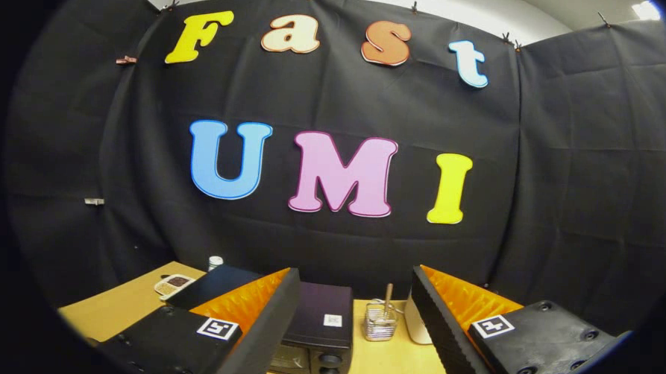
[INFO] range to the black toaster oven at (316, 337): 30.6 centimeters
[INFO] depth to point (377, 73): 81.0 centimeters
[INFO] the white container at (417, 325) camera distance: 48.3 centimeters
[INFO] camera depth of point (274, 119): 79.7 centimeters
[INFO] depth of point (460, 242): 86.7 centimeters
